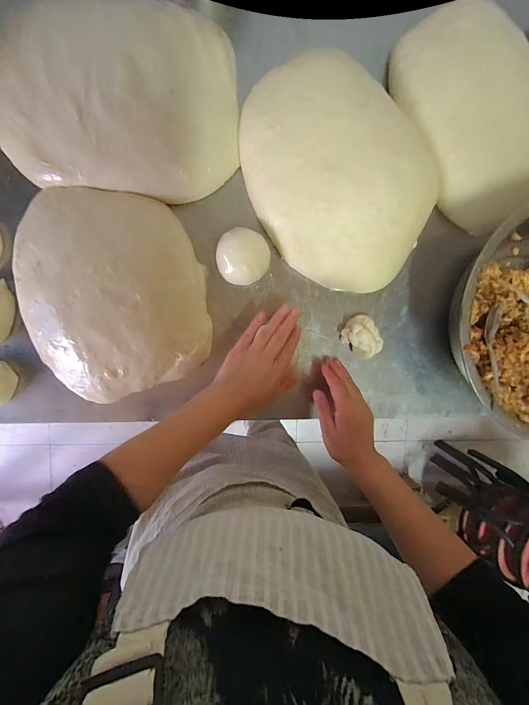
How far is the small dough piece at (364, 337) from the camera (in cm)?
47.0
